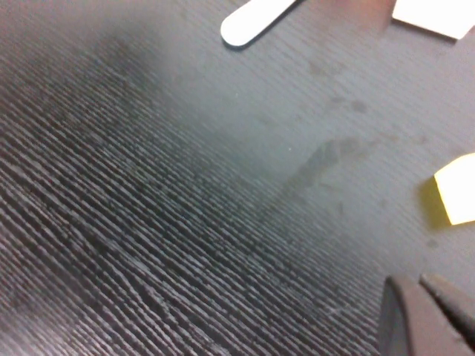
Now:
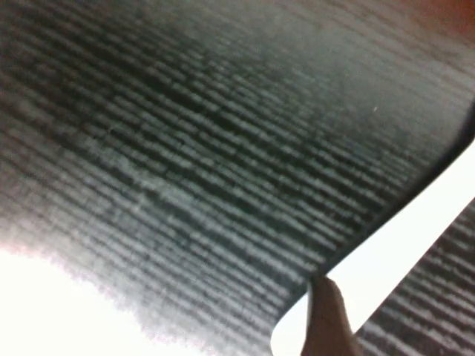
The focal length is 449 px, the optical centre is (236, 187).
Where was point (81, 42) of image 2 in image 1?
out of view
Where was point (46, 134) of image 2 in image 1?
out of view
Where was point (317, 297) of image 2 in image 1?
on the gripper
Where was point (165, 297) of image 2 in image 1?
out of view
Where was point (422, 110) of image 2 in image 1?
out of view
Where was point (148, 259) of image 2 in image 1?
out of view
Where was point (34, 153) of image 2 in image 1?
out of view
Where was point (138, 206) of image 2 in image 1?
out of view
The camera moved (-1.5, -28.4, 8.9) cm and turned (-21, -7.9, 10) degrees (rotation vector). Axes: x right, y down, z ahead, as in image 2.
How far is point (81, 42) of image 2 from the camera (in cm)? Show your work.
Same point in image 1: out of view, so can't triangulate
Depth by eye ≈ 16.2 cm
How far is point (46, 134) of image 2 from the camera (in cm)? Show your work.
Same point in image 1: out of view, so can't triangulate
Depth by eye ≈ 16.7 cm
